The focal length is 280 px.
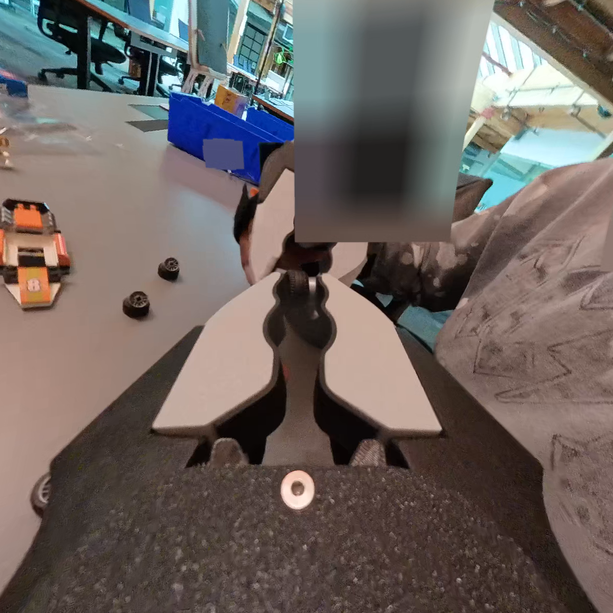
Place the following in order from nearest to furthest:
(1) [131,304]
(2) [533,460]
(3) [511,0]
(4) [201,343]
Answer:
(4) [201,343] → (2) [533,460] → (1) [131,304] → (3) [511,0]

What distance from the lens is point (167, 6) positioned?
433.7 centimetres

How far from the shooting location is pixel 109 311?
236 mm

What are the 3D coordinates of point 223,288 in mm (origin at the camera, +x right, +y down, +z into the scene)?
(-99, -22, 327)

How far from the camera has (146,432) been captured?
0.202ft

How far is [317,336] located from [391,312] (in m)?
0.799

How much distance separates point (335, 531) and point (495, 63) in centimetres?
721.2

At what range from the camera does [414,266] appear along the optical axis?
0.387m

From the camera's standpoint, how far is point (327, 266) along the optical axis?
17.0 cm

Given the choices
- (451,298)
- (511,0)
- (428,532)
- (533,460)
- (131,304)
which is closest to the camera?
(428,532)

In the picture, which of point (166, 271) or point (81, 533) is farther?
point (166, 271)

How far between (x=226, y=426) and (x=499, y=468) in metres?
0.058

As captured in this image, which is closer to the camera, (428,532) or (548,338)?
(428,532)

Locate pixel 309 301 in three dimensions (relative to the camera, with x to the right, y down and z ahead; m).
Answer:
(0.001, -0.003, 0.139)

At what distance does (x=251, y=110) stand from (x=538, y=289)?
1278 millimetres

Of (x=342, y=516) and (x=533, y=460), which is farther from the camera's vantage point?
(x=533, y=460)

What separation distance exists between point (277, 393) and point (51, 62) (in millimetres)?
4840

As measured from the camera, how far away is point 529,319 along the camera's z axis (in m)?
0.216

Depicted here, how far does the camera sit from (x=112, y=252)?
11.29 inches

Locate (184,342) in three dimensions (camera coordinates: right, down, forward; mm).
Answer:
(-38, 11, 86)

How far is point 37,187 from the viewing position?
1.015 ft

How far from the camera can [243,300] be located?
10.6 cm

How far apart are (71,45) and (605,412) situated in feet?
12.688
